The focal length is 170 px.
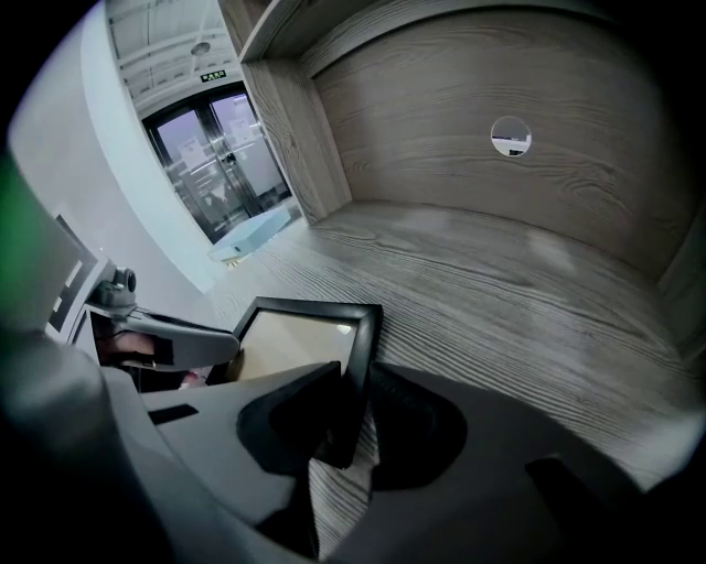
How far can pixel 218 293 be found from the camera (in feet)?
0.857

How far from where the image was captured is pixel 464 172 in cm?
18.8

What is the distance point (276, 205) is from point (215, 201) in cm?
106.4

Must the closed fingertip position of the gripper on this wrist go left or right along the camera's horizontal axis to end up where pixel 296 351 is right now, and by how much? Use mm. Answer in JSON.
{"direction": "left", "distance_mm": 42}

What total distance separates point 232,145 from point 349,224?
3191mm

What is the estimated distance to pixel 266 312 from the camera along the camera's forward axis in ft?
0.517

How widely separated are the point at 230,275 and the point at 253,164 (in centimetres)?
307.1

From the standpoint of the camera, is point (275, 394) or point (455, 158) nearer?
point (275, 394)

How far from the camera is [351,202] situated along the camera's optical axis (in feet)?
1.204

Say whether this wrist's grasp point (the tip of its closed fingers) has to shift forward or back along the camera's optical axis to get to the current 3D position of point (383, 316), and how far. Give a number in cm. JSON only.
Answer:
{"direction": "forward", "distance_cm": 3.4}

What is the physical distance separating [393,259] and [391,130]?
21.7 cm

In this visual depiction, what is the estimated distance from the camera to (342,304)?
0.138 metres

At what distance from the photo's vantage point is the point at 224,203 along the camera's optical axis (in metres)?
2.153

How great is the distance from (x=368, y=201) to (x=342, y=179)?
0.078 metres

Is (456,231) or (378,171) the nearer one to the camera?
(456,231)

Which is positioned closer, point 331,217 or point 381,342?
point 381,342

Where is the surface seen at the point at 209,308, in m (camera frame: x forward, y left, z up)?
(0.238, 0.259, -0.050)

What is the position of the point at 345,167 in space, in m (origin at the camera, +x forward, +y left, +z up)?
(0.320, 0.020, 0.245)

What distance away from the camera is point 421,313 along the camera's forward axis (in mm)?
133

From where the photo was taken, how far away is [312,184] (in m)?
0.293

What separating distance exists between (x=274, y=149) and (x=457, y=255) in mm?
318

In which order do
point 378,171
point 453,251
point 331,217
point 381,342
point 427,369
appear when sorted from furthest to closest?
point 331,217 > point 378,171 > point 453,251 > point 381,342 > point 427,369

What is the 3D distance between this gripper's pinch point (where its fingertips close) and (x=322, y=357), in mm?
24

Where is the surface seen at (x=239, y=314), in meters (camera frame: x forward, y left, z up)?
(0.201, 0.158, -0.046)

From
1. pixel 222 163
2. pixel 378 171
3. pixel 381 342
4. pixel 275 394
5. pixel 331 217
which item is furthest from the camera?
pixel 222 163

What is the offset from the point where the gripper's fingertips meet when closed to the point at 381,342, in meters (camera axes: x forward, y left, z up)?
(0.018, -0.027, 0.005)

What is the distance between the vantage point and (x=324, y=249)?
248 millimetres
